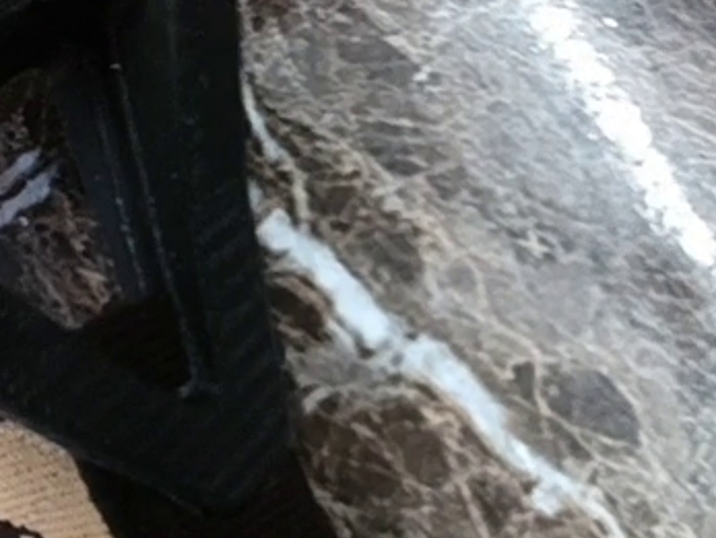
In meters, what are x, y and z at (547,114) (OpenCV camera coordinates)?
(0.026, -0.022, 0.094)

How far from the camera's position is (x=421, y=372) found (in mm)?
95

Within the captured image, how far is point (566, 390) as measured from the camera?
92mm

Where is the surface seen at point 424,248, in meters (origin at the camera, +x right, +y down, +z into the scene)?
(0.009, -0.003, 0.096)

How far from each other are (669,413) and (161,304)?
6.8 centimetres

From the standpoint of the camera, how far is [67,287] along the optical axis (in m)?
0.106

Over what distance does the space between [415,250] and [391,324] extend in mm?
11

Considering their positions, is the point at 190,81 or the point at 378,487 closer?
the point at 190,81

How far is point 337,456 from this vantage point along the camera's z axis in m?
0.097

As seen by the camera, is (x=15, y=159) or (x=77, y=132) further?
(x=15, y=159)

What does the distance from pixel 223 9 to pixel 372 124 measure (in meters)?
0.033

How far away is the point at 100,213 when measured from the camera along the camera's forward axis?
0.089m

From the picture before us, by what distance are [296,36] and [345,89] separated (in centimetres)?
1.2

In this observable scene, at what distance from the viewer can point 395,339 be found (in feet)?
0.316

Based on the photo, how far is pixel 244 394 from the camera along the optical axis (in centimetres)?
8.2

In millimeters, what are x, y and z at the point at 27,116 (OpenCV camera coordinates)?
(-56, -26, 109)

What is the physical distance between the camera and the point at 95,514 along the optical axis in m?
0.097

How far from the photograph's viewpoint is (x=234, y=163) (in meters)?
0.076

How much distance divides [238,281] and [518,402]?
4.1cm
